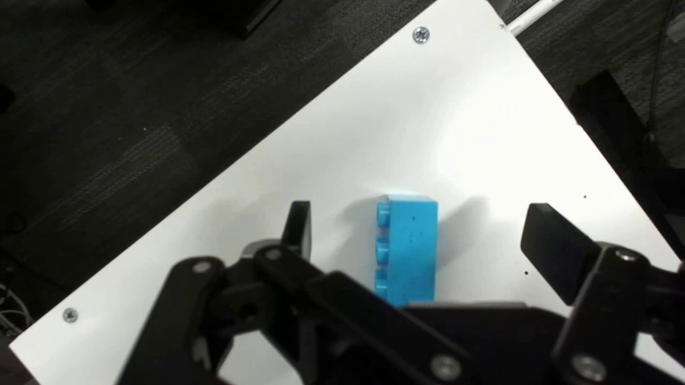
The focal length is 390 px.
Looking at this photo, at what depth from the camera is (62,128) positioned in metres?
1.06

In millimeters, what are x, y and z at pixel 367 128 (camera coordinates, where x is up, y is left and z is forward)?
(32, -12, 190)

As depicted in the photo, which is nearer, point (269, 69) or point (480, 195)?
point (480, 195)

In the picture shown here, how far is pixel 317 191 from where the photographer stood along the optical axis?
0.638 feet

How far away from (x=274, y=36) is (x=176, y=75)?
0.28m

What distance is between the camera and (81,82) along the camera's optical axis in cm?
105.0

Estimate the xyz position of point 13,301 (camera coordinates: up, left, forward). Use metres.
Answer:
(-0.293, 0.909, 1.081)

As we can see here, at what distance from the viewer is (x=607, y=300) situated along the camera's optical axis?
0.09 meters

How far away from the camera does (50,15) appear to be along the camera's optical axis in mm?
1049

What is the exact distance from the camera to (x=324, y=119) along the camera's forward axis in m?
0.19

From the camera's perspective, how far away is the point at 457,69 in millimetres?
185

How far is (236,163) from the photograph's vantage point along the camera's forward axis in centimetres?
19.5

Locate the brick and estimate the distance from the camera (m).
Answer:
[412,252], 0.161 m

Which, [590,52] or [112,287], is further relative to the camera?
[590,52]

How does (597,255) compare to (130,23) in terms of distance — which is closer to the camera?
(597,255)

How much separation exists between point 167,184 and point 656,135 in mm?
1234

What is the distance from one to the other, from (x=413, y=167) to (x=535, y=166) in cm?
5.7

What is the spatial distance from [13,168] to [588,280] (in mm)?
1384
